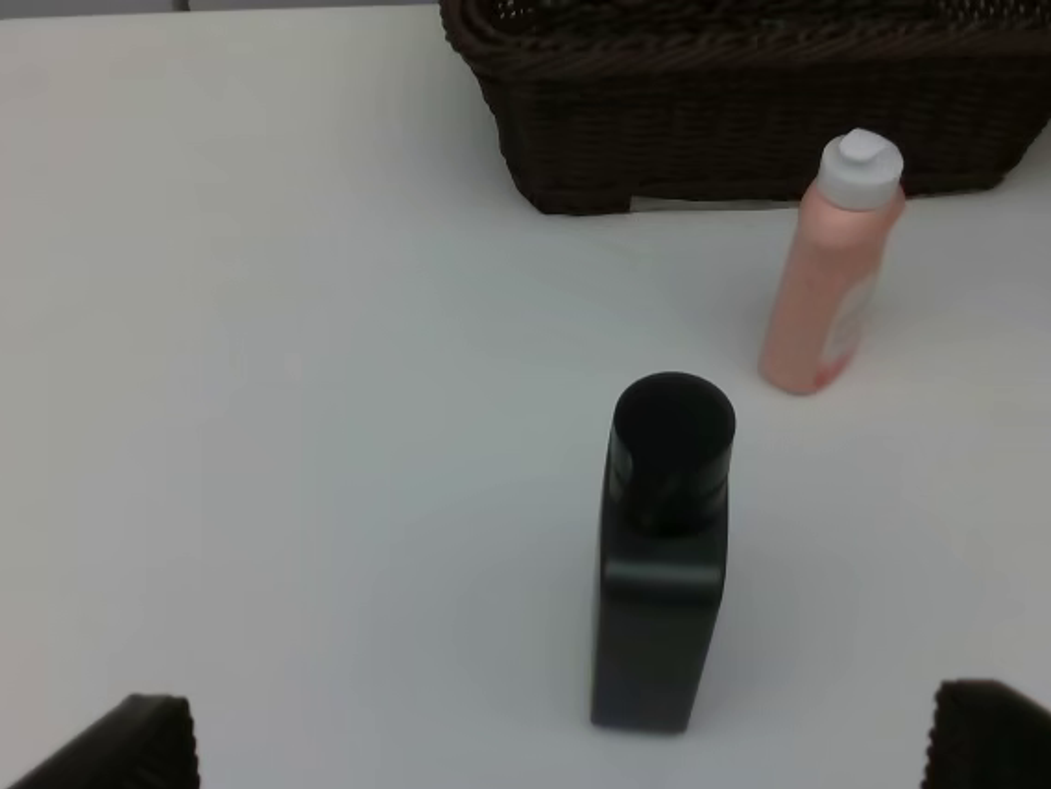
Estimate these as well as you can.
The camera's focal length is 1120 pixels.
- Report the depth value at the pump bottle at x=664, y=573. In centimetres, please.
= 29.3
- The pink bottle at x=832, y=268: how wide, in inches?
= 1.3
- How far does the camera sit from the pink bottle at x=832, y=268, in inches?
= 15.9
